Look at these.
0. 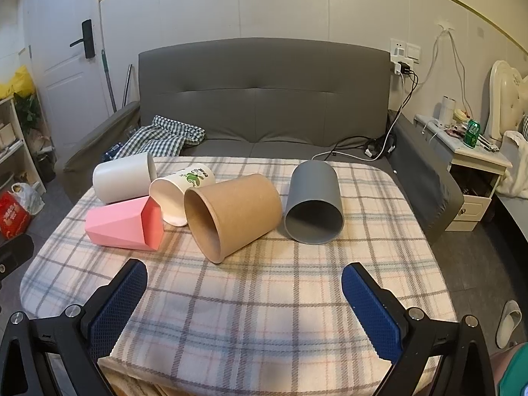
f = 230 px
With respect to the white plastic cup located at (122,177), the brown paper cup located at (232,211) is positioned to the right in the frame.
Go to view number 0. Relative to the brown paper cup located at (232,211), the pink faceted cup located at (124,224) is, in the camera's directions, 13 centimetres left, 2 centimetres down and 2 centimetres forward.
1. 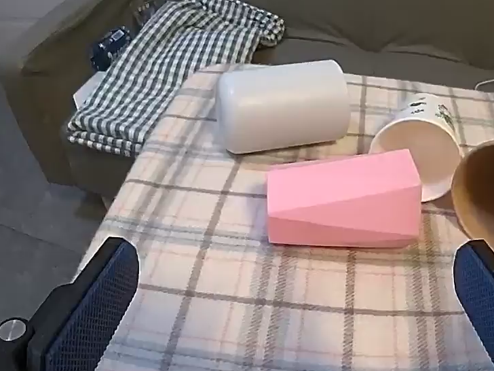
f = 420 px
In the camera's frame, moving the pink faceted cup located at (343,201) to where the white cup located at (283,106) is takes 4 centimetres left, 6 centimetres up and 8 centimetres forward.
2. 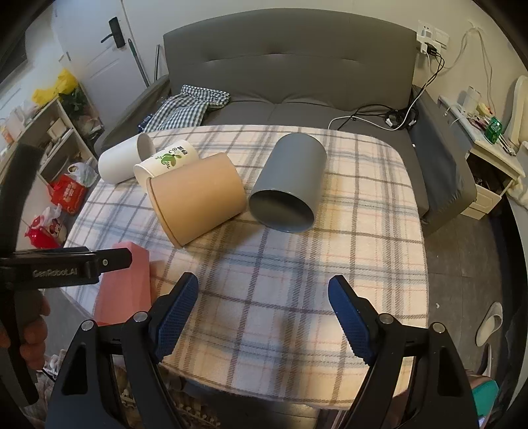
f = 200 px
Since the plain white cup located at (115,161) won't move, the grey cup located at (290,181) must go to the left in the image to meet it.
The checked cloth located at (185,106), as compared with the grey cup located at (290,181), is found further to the left in the image.
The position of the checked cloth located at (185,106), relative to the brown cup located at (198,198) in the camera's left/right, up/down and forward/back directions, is 29 centimetres left, 49 centimetres up and 57 centimetres forward.
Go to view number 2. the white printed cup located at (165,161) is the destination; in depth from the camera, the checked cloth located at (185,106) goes closer
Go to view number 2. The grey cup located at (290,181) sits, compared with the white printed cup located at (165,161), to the right in the photo.
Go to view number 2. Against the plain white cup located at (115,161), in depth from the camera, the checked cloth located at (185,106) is farther.
